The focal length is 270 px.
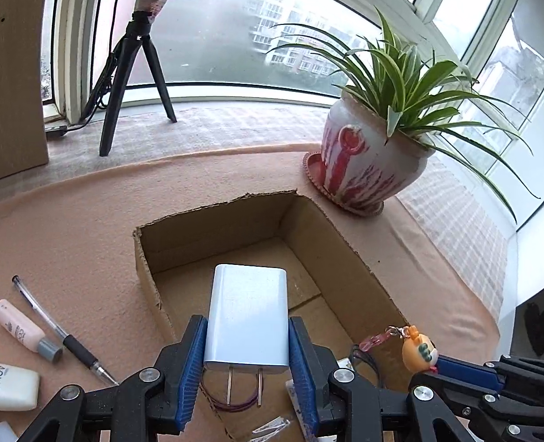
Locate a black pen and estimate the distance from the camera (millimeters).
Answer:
[68,339], 146 millimeters

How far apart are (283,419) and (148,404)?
0.160m

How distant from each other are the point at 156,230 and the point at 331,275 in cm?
16.7

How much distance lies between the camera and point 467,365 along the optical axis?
0.116 m

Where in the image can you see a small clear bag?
(267, 430)

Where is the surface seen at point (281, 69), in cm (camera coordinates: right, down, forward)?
(3.0, -37.0, 59.5)

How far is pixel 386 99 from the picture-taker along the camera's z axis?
0.309 metres

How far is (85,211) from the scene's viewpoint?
9.31 inches

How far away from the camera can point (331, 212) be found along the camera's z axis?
1.247 feet

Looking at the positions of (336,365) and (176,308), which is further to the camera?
(176,308)

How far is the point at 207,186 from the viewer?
1.066 feet

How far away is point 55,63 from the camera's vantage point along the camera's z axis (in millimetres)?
265

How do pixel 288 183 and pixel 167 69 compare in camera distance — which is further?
pixel 167 69

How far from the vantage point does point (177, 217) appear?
0.640 ft

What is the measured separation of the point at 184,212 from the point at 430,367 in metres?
0.196

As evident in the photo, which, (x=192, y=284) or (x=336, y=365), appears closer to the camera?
(x=336, y=365)

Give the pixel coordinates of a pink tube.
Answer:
(23, 330)

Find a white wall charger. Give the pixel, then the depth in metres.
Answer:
(247, 319), 0.108 metres

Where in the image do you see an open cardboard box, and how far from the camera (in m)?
(343, 241), 0.248 m

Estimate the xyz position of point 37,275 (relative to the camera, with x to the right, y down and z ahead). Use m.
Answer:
(-0.207, 0.043, 0.172)

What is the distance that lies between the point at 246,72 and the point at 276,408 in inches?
23.93

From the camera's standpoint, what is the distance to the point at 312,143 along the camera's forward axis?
503mm
